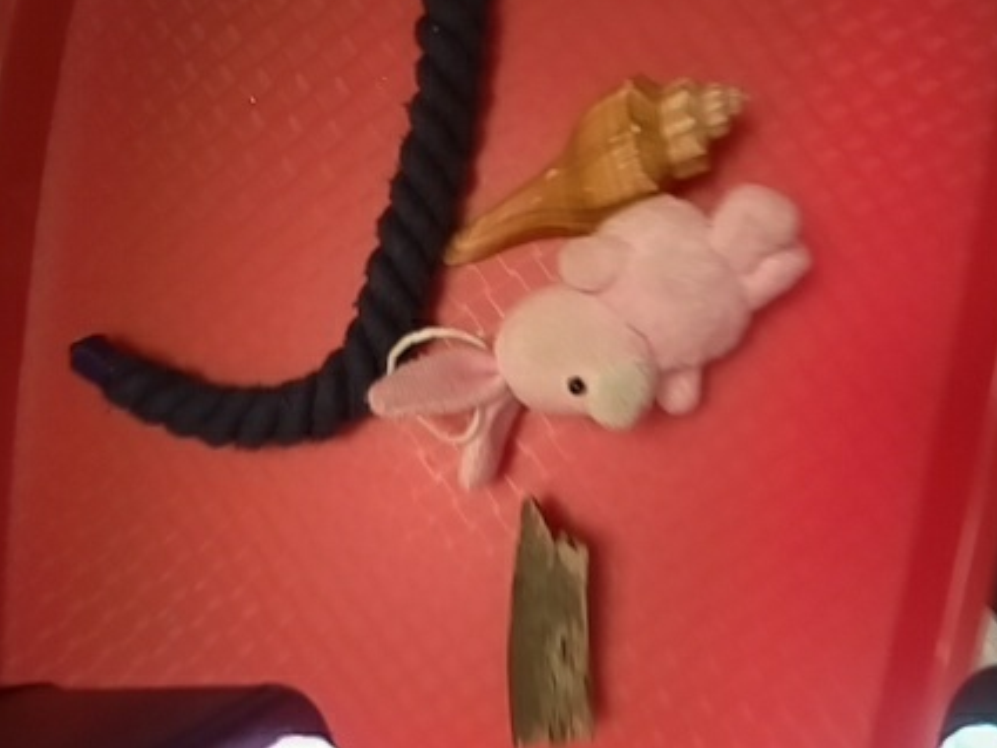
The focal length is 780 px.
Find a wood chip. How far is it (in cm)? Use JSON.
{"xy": [550, 627], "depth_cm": 20.5}
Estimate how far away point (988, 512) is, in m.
0.198
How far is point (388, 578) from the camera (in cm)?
22.1
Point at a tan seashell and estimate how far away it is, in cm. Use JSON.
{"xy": [608, 160], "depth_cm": 18.2}
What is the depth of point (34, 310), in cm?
22.1
